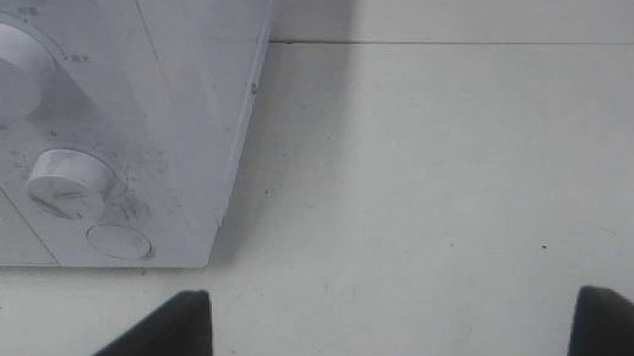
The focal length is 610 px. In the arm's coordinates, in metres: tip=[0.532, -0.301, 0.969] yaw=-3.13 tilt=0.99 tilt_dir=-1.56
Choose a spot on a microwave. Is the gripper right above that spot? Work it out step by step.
Microwave: pixel (137, 7)
Going straight down, the gripper lands: below the picture
Offset right in the picture ≈ -0.110 m
Offset up in the picture ≈ 0.177 m
Picture right, in the arm's axes = (cos(yaw), sin(yaw)) = (cos(-3.13), sin(-3.13)) = (-1.000, -0.012)
Picture up, in the arm's axes = (-sin(yaw), cos(yaw)) = (0.012, -1.000)
Move = offset right * picture right + offset up * picture up = -0.110 * (-1.000, -0.012) + 0.177 * (0.012, -1.000) = (0.112, -0.176) m
Goal = tip + move = (0.532, -0.301) + (0.112, -0.176) = (0.644, -0.477) m
Length of the move = sqrt(0.112^2 + (-0.176)^2) = 0.209 m
Lined up (within 0.02 m)? 0.209 >= 0.02, so no
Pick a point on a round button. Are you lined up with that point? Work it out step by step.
Round button: pixel (69, 182)
Going straight down, the gripper lands: below the picture
Offset right in the picture ≈ -0.149 m
Offset up in the picture ≈ 0.127 m
Picture right, in the arm's axes = (cos(yaw), sin(yaw)) = (cos(-3.13), sin(-3.13)) = (-1.000, -0.012)
Picture up, in the arm's axes = (-sin(yaw), cos(yaw)) = (0.012, -1.000)
Move = offset right * picture right + offset up * picture up = -0.149 * (-1.000, -0.012) + 0.127 * (0.012, -1.000) = (0.151, -0.125) m
Goal = tip + move = (0.532, -0.301) + (0.151, -0.125) = (0.683, -0.426) m
Length of the move = sqrt(0.151^2 + (-0.125)^2) = 0.196 m
Lined up (within 0.02 m)? 0.196 >= 0.02, so no
